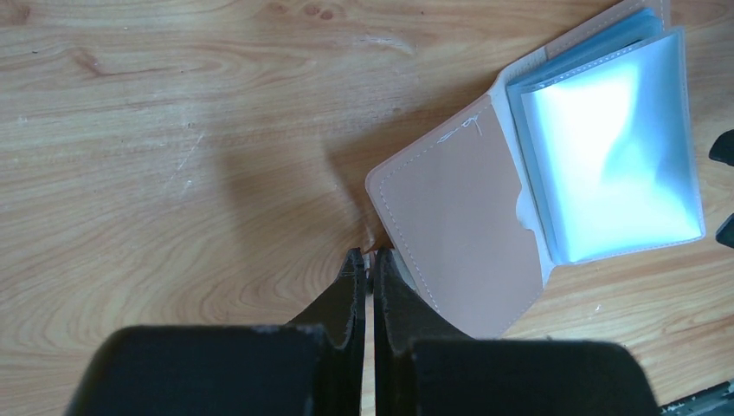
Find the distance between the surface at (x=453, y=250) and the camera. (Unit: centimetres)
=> 14.7
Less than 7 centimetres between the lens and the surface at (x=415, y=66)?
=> No
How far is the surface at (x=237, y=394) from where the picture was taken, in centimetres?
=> 2.9
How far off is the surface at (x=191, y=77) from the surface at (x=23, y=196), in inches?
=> 2.6
